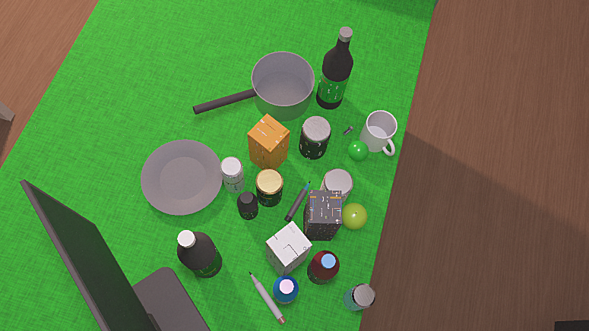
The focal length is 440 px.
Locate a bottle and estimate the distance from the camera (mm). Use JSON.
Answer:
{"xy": [199, 253], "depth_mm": 886}

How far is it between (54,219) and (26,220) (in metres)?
0.463

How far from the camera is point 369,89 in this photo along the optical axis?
4.276 ft

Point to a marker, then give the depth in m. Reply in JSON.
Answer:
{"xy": [296, 203], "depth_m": 1.149}

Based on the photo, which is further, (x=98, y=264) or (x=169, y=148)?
(x=169, y=148)

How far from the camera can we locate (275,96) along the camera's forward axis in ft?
4.174

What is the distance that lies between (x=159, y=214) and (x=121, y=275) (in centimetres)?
22.3

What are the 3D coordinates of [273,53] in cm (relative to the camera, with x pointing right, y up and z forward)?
(-5.6, 30.6, 121.9)

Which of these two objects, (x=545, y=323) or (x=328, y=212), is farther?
(x=545, y=323)

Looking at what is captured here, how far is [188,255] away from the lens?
34.67 inches

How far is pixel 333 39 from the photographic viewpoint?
1360 mm

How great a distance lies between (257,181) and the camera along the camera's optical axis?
1055 mm

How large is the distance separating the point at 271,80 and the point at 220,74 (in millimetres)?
151

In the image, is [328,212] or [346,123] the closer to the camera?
[328,212]

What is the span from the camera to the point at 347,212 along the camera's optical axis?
1.105 m

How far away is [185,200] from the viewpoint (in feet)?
3.764

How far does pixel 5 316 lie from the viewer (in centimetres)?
103.2

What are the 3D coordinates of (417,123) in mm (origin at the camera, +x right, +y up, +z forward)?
(625, 215, 2238)

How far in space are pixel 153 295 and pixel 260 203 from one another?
33.8 centimetres
